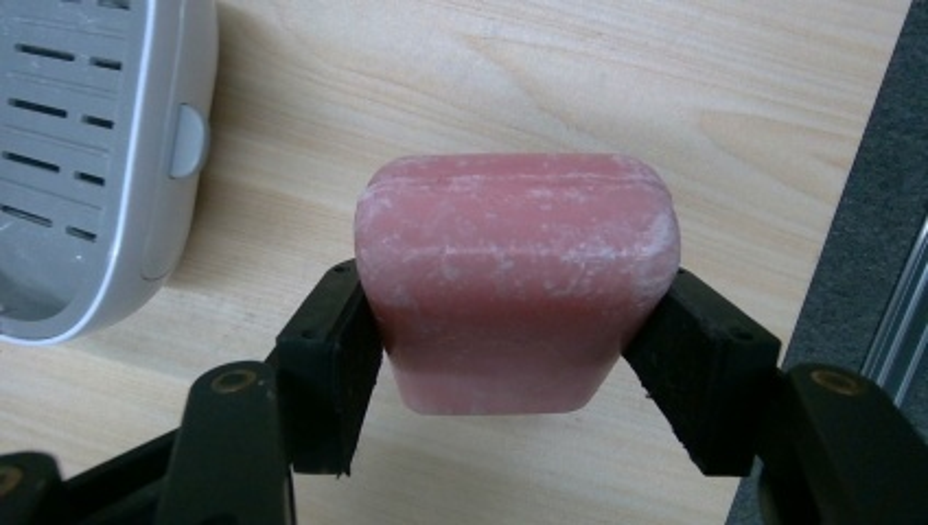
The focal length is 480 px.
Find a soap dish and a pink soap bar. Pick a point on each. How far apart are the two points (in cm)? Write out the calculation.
Soap dish: at (108, 60), depth: about 13.3 cm
Pink soap bar: at (517, 246), depth: about 7.3 cm
Offset in the image plane: about 12.1 cm
Depth offset = 13.3 - 7.3 = 6.0 cm
Distance = sqrt(offset in the image plane^2 + depth offset^2) = sqrt(12.1^2 + 6.0^2) = 13.5 cm
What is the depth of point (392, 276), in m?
0.075
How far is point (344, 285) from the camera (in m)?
0.086
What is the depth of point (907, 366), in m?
0.758
